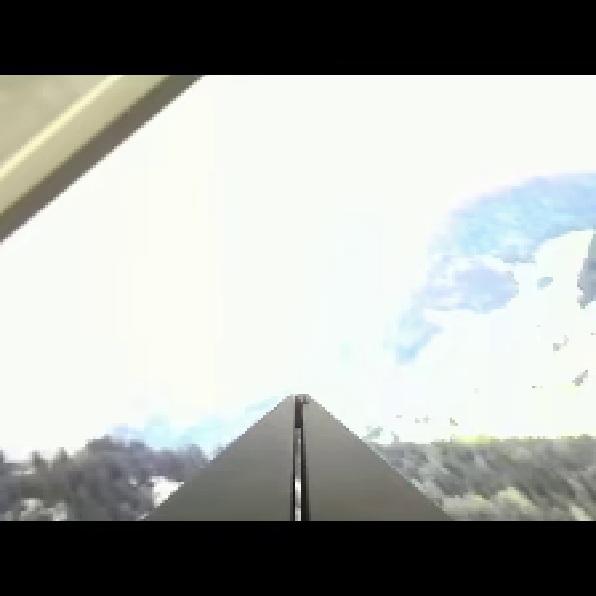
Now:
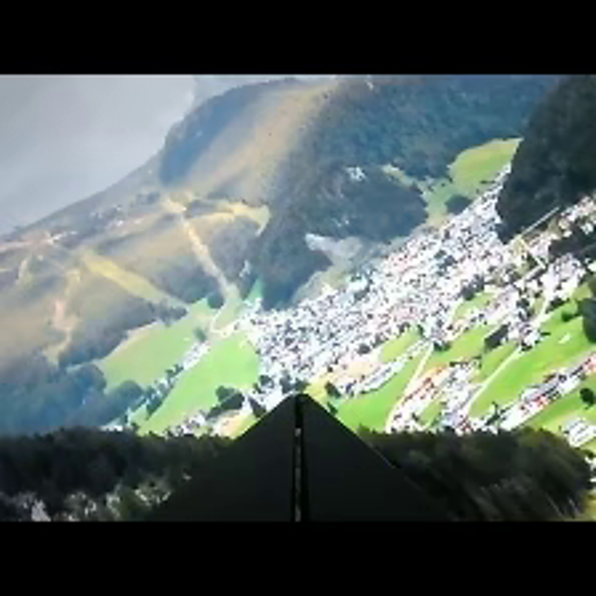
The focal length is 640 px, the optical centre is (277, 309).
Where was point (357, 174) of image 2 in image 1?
[465, 263]
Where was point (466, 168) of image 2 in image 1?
[551, 255]
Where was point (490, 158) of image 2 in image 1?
[570, 246]
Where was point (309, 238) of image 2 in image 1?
[429, 312]
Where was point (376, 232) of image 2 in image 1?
[481, 306]
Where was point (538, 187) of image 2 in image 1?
out of view
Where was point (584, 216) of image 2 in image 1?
out of view
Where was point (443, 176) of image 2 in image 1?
[532, 262]
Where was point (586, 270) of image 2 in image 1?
out of view
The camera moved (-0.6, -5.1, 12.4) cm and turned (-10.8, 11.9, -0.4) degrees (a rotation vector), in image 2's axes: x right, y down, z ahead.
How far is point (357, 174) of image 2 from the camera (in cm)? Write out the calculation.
In image 1: (465, 263)
Lens distortion: small
With the camera's turn undone = (465, 263) rotated by (10.8, -11.9, 0.4) degrees = (331, 143)
Parallax in y = 143 − 174 = -31 px
Pixels from centre = 143 − 309 = -166 px
Depth = (focal length × move down − pixels from centre × move ahead) ÷ parallax = (640 × (-5.1) − (-166) × 12.4) ÷ (-31) = (-3264 − (-2058.4)) ÷ (-31) = -1205.6 ÷ (-31) = 38.9 cm
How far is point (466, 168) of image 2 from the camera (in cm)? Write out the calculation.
In image 1: (551, 255)
Lens distortion: small
With the camera's turn undone = (551, 255) rotated by (10.8, -11.9, 0.4) degrees = (411, 139)
Parallax in x = 411 − 466 = -55 px
Pixels from centre = 411 − 277 = 134 px
Depth = (focal length × move right − pixels from centre × move ahead) ÷ parallax = (640 × (-0.6) − 134 × 12.4) ÷ (-55) = (-384 − 1661.6) ÷ (-55) = -2045.6 ÷ (-55) = 37.2 cm
